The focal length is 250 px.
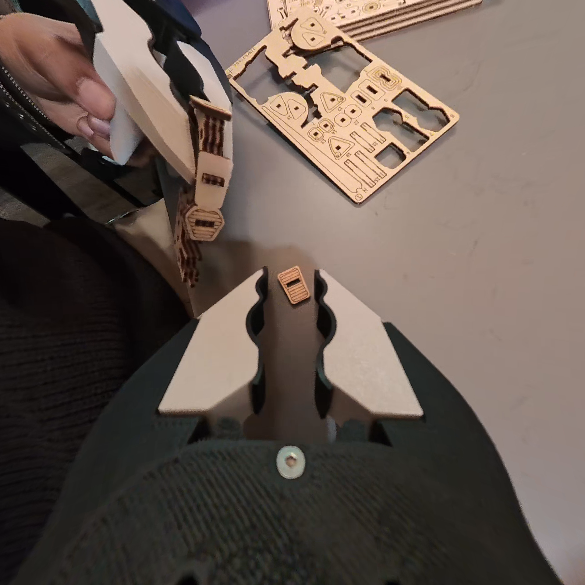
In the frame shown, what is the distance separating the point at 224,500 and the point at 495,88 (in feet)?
0.88

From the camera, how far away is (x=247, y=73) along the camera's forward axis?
219 millimetres

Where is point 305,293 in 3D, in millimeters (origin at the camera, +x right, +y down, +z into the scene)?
(8, 1, 154)

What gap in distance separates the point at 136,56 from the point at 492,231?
0.20 metres

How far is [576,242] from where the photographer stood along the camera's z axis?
13.7 centimetres

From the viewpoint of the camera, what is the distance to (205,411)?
0.206 ft

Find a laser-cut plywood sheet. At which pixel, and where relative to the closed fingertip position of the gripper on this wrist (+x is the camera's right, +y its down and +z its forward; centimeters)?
(345, 120), offset (3.8, -11.1, 2.6)

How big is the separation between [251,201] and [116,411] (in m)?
0.16

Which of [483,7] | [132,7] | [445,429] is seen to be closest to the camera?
[445,429]

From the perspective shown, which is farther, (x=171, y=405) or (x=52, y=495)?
(x=52, y=495)

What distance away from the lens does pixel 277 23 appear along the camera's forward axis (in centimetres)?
21.6

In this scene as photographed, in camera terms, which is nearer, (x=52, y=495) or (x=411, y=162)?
(x=52, y=495)

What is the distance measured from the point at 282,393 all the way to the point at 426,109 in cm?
21.9

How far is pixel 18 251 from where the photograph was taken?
0.17m

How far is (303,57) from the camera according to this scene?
0.689 feet

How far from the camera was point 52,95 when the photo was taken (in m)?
0.16

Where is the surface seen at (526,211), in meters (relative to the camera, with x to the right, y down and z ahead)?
(0.140, -0.048, 0.146)

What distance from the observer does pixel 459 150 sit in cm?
16.5
